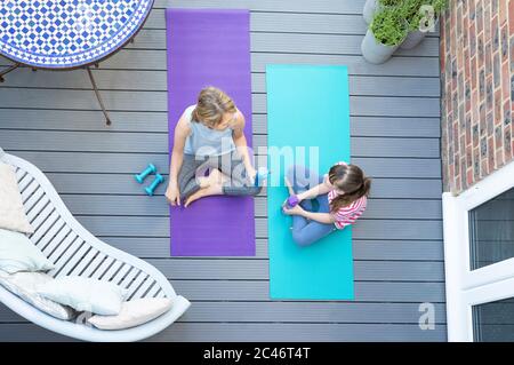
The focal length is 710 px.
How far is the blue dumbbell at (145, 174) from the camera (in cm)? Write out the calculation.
Endpoints: (136, 181), (155, 166)
Actual size ~ 13.8 cm
Size in the image = sqrt((155 - 136)**2 + (181 - 166)**2) = 24 px
Depth = focal length * actual size / size in the image = 710 * 13.8 / 24 = 408.2 cm
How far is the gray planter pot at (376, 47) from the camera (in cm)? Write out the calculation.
Endpoints: (361, 40), (390, 56)
Actual size ~ 19.1 cm
Size in the image = sqrt((390 - 361)**2 + (56 - 40)**2) = 33 px
Depth = focal length * actual size / size in the image = 710 * 19.1 / 33 = 410.9 cm
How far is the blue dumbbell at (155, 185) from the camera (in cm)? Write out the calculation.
Endpoints: (161, 174), (147, 194)
Actual size ~ 13.8 cm
Size in the image = sqrt((161 - 147)**2 + (194 - 174)**2) = 24 px
Depth = focal length * actual size / size in the image = 710 * 13.8 / 24 = 408.2 cm
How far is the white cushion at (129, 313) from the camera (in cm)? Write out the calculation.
Endpoints: (90, 324), (172, 302)
Actual size ~ 39.3 cm
Size in the image = sqrt((172 - 90)**2 + (324 - 302)**2) = 85 px
Depth = focal length * actual size / size in the image = 710 * 39.3 / 85 = 328.3 cm
